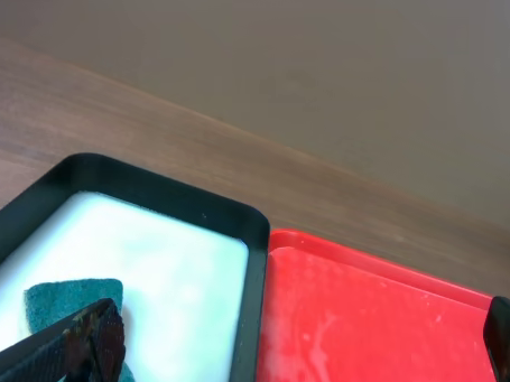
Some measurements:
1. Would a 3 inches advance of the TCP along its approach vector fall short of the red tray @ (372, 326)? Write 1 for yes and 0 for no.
1
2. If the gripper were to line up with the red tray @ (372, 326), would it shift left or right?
right
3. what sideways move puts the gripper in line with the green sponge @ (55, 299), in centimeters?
15.0 centimeters to the left
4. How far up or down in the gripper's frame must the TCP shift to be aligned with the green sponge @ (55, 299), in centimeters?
8.4 centimeters down
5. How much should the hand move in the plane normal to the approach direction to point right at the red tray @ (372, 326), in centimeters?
6.6 centimeters to the right, then 20.2 centimeters down
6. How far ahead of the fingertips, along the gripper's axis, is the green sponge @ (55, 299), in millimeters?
95 millimeters
